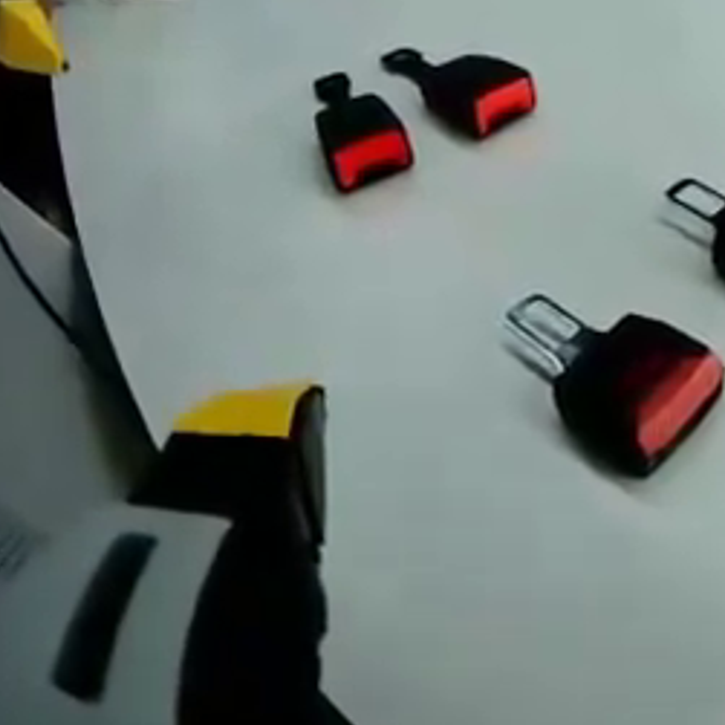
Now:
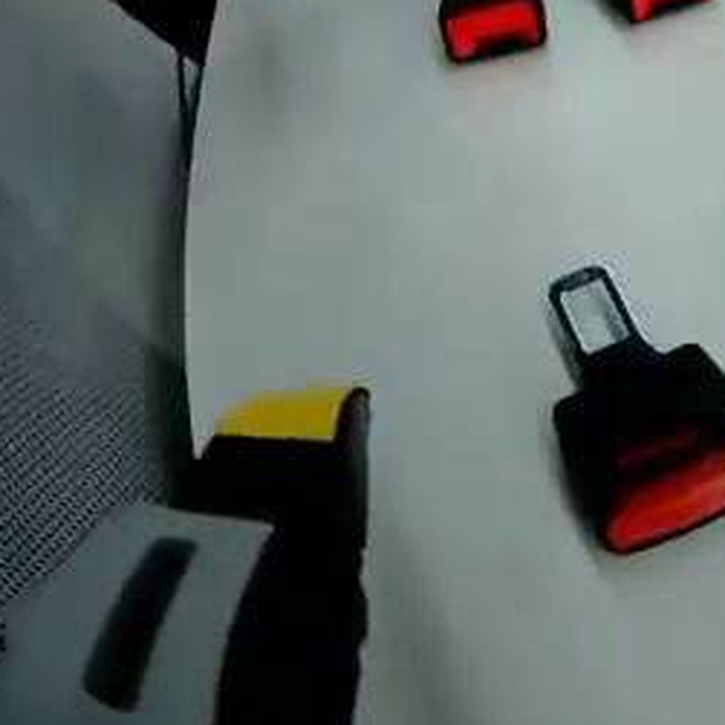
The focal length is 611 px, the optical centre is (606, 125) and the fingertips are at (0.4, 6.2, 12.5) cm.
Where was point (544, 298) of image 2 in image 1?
[500, 326]
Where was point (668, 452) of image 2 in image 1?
[650, 373]
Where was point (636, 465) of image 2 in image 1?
[632, 388]
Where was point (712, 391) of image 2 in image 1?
[658, 330]
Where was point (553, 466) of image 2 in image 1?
[557, 437]
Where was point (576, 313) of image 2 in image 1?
[534, 325]
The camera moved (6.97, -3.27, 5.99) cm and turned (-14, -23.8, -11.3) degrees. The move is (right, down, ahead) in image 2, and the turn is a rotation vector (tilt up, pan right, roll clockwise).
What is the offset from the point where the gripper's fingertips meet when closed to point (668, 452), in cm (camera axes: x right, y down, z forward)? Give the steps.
Same point in image 1: (650, 373)
Lens distortion: noticeable, but triangulation still works here
With the camera's turn undone = (650, 373) rotated by (14, 23.8, 11.3) degrees = (876, 257)
Parallax in x = 876 - 668 = 208 px
Pixels from centre = 876 - 606 = 270 px
Depth = (focal length * move right - pixels from centre * move ahead) / parallax = (611 * 6.97 - 270 * 5.99) / 208 = (4258.67 - 1617.3) / 208 = 2641.37 / 208 = 12.7 cm
Right of the camera ≈ 1.4 cm
Down from the camera ≈ 7.6 cm
Offset = (right, down, depth) - fingertips = (1.4, 7.6, 12.7) - (0.4, 6.2, 12.5) = (1.0, 1.4, 0.2) cm
Would the fingertips close on that exact spot? maybe
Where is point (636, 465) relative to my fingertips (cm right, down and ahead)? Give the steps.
Same point in image 1: (632, 388)
Lens distortion: noticeable, but triangulation still works here
With the camera's turn undone = (632, 388) rotated by (14, 23.8, 11.3) degrees = (853, 265)
Parallax in x = 853 - 636 = 217 px
Pixels from centre = 853 - 606 = 247 px
Depth = (focal length * move right - pixels from centre * move ahead) / parallax = (611 * 6.97 - 247 * 5.99) / 217 = (4258.67 - 1479.53) / 217 = 2779.14 / 217 = 12.8 cm
Right of the camera ≈ 0.7 cm
Down from the camera ≈ 8.0 cm
Offset = (right, down, depth) - fingertips = (0.7, 8.0, 12.8) - (0.4, 6.2, 12.5) = (0.3, 1.8, 0.3) cm
Would the fingertips close on that exact spot? no
